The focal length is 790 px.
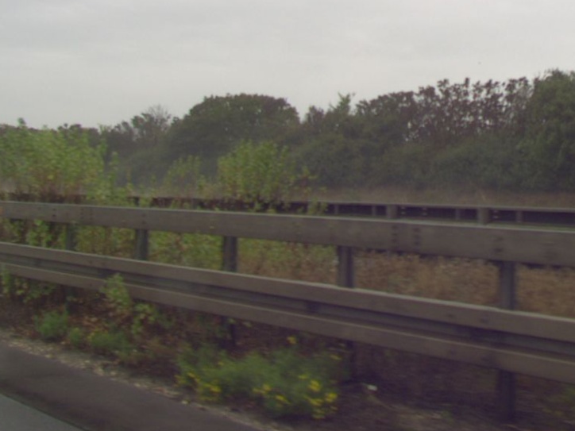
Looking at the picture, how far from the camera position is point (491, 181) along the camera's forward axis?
33.1 metres

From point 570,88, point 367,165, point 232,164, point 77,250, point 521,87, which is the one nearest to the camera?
point 77,250

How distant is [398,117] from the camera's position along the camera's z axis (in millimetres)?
41696

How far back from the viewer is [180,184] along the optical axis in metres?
12.4

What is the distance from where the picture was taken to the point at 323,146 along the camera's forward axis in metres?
42.7

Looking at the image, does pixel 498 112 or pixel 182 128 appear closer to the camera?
pixel 498 112

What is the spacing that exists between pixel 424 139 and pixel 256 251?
105ft

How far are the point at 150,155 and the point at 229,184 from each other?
46515 millimetres

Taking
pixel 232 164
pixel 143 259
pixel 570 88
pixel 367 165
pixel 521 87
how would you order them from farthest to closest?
pixel 367 165 → pixel 521 87 → pixel 570 88 → pixel 232 164 → pixel 143 259

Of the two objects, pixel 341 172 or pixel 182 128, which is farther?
pixel 182 128

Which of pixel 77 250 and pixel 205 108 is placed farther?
pixel 205 108

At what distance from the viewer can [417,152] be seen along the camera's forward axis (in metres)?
37.3

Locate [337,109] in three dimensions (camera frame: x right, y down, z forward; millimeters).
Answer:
(2964, -6130, 46615)

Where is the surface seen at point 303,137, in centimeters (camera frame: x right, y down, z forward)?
(100, -442, 4617)

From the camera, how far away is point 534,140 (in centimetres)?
3274

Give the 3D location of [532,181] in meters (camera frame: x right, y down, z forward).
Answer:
(10.09, -1.35, 31.58)

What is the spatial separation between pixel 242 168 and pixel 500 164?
24.3 metres

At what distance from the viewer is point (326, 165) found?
4134cm

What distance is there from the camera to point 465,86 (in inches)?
1473

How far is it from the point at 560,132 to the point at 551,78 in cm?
418

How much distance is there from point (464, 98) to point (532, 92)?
333 cm

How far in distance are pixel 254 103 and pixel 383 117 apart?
10.5 m

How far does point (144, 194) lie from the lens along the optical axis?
735 cm
